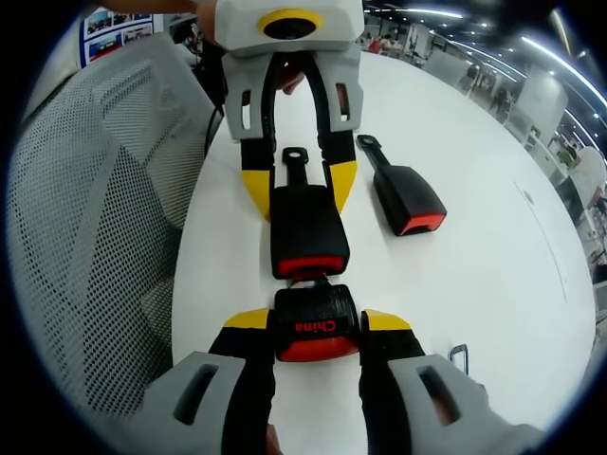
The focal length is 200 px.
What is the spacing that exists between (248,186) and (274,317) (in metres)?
0.094

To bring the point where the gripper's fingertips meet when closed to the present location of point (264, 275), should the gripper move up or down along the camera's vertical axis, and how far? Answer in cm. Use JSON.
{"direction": "up", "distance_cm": 2.7}

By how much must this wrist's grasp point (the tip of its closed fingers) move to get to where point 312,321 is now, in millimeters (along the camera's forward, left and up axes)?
(-19, 3, 8)

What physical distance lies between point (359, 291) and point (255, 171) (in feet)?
0.386

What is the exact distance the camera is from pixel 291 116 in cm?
28.5

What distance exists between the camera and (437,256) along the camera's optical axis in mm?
167

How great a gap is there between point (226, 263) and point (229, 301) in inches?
1.25

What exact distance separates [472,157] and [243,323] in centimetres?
43.1

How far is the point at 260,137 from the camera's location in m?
0.124

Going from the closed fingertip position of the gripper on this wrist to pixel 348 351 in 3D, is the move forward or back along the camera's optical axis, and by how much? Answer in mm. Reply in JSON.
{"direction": "back", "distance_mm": 26}

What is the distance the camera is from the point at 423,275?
0.155m

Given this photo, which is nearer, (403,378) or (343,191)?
(403,378)

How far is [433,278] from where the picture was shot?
0.504 feet

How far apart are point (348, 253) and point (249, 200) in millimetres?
108

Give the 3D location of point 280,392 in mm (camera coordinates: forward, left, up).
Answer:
(97, 19, -107)

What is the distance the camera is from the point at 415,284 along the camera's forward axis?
149 mm

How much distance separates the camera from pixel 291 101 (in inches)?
12.55

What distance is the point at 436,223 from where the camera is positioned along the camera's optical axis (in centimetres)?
16.2

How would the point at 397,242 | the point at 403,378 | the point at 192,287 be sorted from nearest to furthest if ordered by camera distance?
the point at 403,378 < the point at 192,287 < the point at 397,242

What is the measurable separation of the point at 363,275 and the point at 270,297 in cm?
7.3

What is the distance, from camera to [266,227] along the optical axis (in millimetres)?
170

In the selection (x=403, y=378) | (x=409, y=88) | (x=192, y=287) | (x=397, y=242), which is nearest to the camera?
(x=403, y=378)

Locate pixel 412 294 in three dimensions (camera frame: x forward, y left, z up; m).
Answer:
(0.144, -0.084, -0.054)

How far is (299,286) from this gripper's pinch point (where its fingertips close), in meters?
0.026

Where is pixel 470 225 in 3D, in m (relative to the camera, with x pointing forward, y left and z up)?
(0.197, -0.205, 0.004)

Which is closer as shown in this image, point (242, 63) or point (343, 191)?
point (242, 63)
